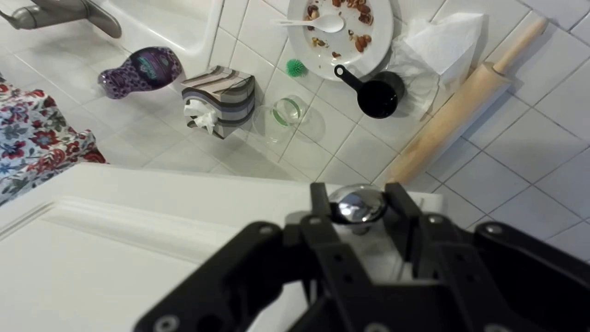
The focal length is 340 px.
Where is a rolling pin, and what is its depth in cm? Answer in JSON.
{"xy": [486, 84], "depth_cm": 53.9}
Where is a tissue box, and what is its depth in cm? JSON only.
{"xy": [222, 86], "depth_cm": 75.3}
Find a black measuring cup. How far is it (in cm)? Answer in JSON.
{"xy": [381, 91], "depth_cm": 61.9}
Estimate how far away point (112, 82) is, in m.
0.755
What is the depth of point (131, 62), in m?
0.806
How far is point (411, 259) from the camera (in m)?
0.136
